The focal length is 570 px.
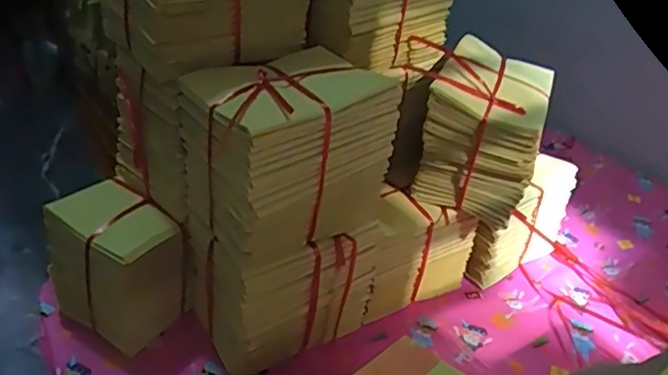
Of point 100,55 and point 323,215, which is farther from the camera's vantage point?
point 100,55

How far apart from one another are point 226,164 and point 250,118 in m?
0.058

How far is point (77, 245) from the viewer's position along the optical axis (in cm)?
60.0

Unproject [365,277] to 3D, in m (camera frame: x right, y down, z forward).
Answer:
(0.034, 0.098, 0.622)

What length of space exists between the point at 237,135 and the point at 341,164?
0.108 m

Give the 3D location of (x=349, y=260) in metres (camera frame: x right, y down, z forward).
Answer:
(0.016, 0.074, 0.581)

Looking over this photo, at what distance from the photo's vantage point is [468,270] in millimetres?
738

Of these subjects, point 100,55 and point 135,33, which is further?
point 100,55

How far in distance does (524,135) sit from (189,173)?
0.336 meters

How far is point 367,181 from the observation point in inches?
21.26

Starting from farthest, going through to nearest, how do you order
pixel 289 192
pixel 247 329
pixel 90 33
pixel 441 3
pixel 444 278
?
pixel 90 33 > pixel 444 278 > pixel 441 3 > pixel 247 329 > pixel 289 192

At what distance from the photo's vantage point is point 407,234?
637mm

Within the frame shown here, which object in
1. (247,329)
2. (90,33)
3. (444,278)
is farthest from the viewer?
(90,33)

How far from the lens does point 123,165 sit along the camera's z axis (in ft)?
2.004

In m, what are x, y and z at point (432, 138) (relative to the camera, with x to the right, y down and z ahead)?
(0.106, -0.053, 0.611)

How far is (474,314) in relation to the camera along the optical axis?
2.318ft

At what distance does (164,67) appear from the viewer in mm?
509

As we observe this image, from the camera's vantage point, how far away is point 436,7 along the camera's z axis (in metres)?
0.623

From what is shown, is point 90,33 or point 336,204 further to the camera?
point 90,33

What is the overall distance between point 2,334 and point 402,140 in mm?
1401

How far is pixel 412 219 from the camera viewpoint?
63.5cm

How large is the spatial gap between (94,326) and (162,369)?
0.090 metres

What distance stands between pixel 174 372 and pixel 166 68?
312mm
